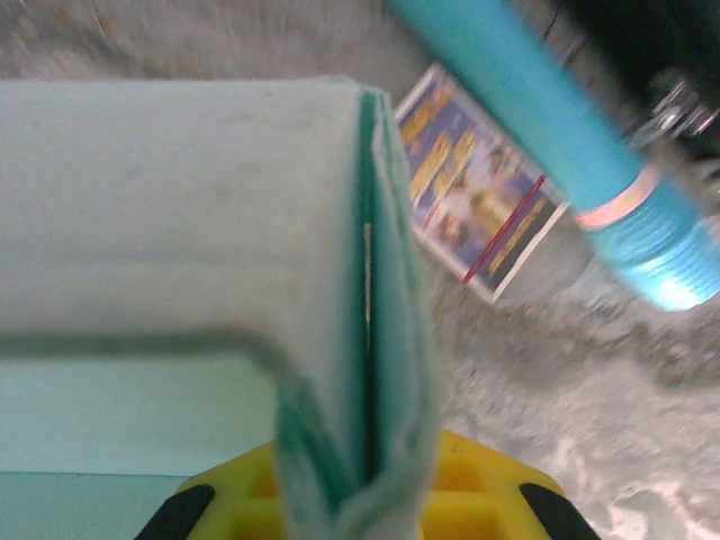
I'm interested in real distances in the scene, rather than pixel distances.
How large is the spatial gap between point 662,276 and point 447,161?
0.367 ft

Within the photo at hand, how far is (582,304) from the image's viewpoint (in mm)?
232

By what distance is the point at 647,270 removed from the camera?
198 millimetres

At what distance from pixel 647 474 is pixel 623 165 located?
0.609 feet

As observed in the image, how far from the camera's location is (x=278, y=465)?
0.234 feet

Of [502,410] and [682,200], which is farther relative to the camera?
[502,410]

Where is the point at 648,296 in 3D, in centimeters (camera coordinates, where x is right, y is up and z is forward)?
(14.0, -1.3, 21.2)

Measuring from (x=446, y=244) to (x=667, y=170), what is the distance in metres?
0.143

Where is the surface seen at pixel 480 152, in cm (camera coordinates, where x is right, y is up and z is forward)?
(5.2, 5.1, 19.0)

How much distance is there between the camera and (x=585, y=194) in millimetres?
193

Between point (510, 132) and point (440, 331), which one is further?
point (440, 331)

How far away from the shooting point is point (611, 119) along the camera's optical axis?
22.5 centimetres

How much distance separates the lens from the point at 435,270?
21.0 cm

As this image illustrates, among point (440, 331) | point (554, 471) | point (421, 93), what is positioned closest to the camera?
point (421, 93)

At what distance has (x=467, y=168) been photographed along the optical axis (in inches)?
7.44

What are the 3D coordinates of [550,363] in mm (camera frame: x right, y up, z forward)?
(100, -49, 231)

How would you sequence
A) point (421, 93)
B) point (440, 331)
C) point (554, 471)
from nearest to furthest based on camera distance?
1. point (421, 93)
2. point (440, 331)
3. point (554, 471)

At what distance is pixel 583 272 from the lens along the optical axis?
230 mm

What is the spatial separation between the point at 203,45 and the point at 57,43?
0.171 ft

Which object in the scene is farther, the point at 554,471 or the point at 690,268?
the point at 554,471

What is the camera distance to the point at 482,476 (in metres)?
0.066

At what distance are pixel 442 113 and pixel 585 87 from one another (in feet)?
0.297

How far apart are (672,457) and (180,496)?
29.7cm
